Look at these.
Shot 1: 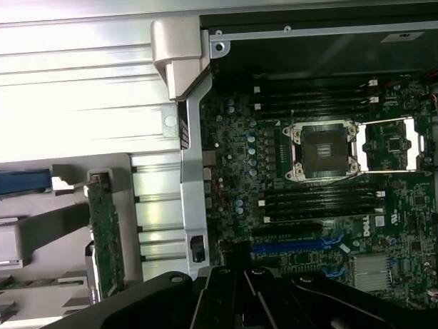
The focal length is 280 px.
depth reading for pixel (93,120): 0.366 m
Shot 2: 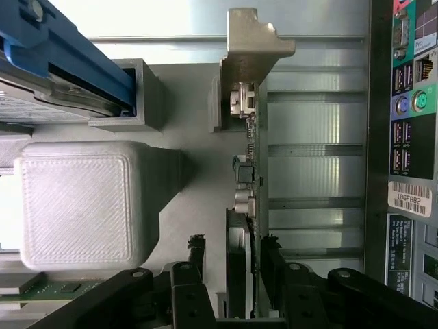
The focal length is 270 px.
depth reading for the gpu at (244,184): 0.131 m
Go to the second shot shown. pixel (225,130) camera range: 0.192 m
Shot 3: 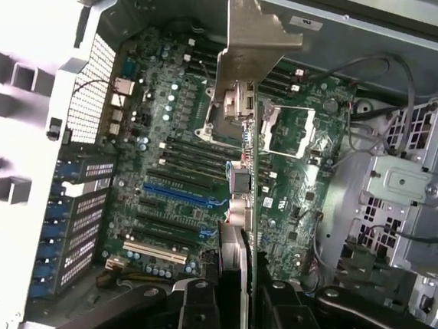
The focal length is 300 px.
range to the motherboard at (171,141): 0.397 m
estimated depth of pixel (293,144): 0.405 m
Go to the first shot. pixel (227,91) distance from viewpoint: 0.348 m
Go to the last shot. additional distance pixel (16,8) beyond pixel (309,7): 0.159 m
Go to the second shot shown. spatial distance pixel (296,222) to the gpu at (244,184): 0.092 m
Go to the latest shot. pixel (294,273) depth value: 0.409 m
